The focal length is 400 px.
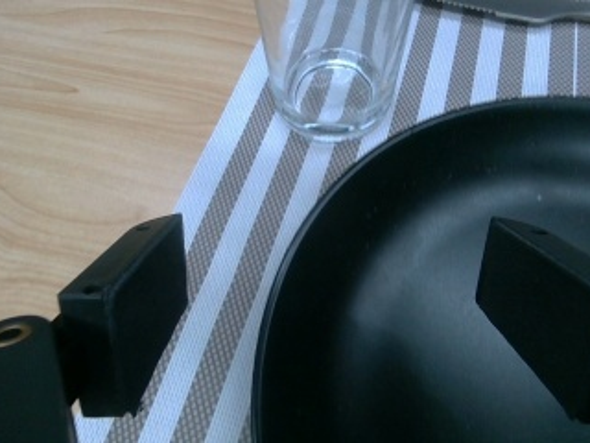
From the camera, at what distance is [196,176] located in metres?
0.184

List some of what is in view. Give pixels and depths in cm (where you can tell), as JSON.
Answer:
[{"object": "placemat", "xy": [225, 277], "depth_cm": 16.2}, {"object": "plate", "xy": [458, 305], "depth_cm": 14.5}, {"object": "clear glass", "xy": [330, 69]}]

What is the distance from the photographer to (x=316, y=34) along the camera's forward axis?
0.134m

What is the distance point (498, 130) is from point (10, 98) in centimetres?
24.9

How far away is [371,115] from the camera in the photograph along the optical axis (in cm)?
17.3

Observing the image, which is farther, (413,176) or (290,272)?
(413,176)

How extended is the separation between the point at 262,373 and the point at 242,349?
32 mm

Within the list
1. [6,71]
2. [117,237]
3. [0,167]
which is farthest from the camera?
[6,71]

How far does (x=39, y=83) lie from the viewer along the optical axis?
0.224m

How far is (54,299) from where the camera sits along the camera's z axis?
0.164m

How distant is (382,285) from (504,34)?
6.17 inches

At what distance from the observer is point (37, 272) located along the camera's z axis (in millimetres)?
171

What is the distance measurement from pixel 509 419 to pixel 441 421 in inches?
0.85

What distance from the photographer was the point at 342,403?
0.129 m

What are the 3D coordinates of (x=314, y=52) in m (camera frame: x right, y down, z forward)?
(0.007, -0.060, 0.141)

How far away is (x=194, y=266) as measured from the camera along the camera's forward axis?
0.542ft

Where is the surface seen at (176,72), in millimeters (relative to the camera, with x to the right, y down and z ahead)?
(-65, -81, 218)

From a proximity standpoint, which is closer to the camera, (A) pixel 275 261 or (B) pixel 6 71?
(A) pixel 275 261
